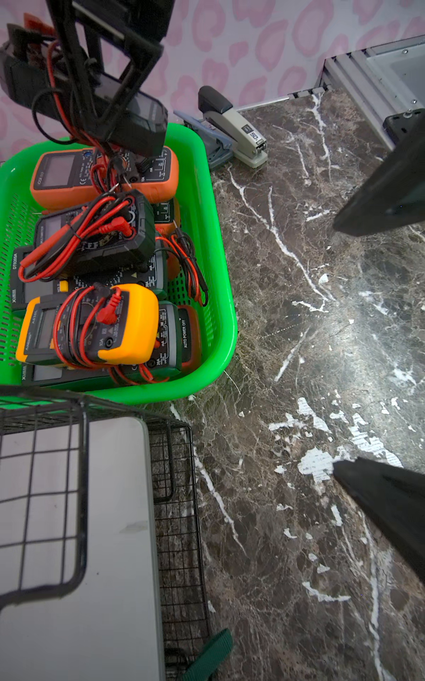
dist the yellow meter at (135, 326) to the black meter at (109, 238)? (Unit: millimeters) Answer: 105 mm
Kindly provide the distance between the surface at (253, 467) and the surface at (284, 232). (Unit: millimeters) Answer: 337 mm
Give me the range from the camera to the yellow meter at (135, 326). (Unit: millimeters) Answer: 184 mm
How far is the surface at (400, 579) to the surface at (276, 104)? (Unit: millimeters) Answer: 753 mm
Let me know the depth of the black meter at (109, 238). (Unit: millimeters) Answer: 228 mm
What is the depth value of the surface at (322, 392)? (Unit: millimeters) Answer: 292 mm
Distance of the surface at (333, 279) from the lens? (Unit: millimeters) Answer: 338 mm
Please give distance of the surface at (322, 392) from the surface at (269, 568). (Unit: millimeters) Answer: 193 mm
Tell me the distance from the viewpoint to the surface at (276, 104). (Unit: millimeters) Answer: 472 mm
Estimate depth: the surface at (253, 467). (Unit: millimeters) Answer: 273 mm
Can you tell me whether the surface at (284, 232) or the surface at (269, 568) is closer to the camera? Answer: the surface at (269, 568)
